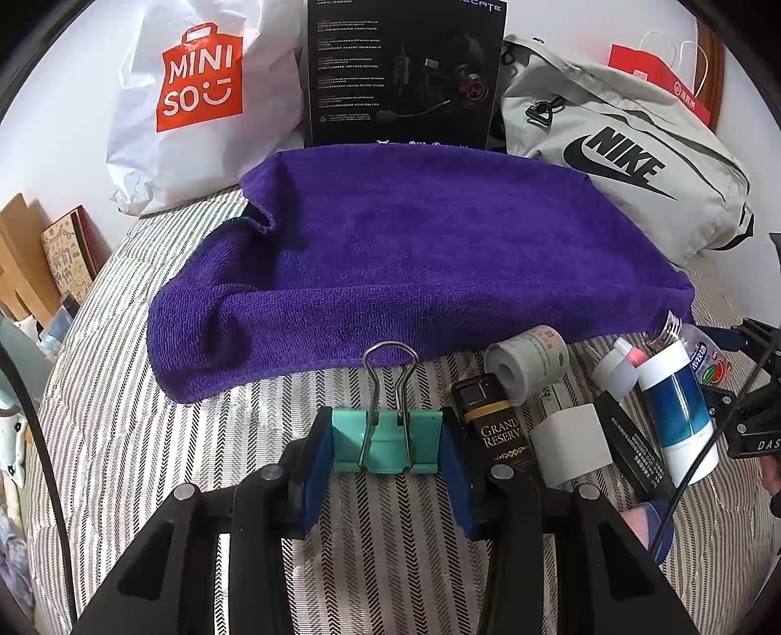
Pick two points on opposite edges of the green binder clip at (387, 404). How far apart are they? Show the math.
Physical size ≈ 5.6 cm
Edge pixels: (387, 341), (387, 474)
Size in pixels = 474 - 341 = 133 px
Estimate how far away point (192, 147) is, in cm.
19.1
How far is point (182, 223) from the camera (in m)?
0.226
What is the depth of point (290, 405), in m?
0.128
